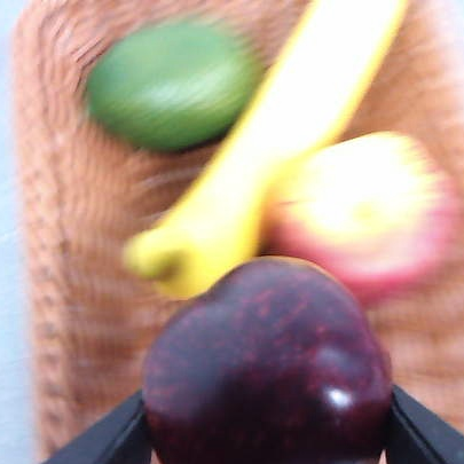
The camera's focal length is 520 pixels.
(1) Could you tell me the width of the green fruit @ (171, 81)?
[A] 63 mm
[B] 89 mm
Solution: A
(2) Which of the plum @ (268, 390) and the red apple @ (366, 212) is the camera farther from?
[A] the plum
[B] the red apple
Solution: B
